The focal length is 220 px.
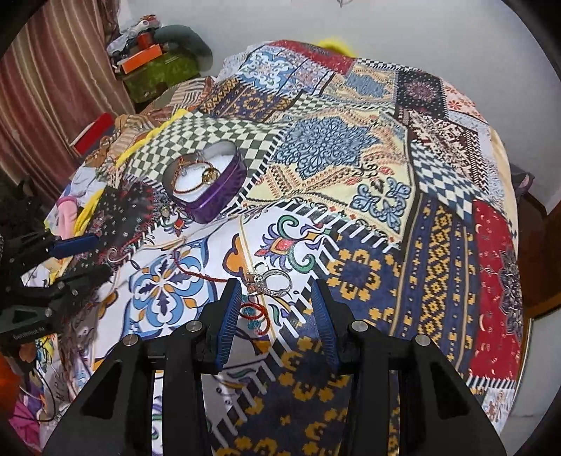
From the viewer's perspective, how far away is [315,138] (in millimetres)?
255

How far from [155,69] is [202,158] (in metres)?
1.402

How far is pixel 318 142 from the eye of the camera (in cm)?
25.0

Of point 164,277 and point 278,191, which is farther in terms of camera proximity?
point 278,191

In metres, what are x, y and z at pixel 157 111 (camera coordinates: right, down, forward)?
(-0.553, -0.573, 0.807)

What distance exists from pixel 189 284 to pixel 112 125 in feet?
4.051

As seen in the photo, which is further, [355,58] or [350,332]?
[355,58]

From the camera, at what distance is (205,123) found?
1.070 feet

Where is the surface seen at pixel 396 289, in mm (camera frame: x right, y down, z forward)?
(91, 43, 139)

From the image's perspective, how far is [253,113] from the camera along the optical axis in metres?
0.376

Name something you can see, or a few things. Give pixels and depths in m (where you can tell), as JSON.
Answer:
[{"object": "silver bracelet", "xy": [272, 281]}, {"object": "bedspread", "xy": [438, 245], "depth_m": 0.158}, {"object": "gold bangle", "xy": [196, 175]}]

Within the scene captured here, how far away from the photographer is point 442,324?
11.8 cm

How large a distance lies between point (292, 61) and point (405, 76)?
0.336 meters

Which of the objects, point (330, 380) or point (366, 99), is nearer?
point (330, 380)

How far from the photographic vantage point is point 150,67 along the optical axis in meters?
0.932

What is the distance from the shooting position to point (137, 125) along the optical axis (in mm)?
711

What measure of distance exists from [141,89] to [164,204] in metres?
1.557

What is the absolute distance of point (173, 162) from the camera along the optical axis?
250mm
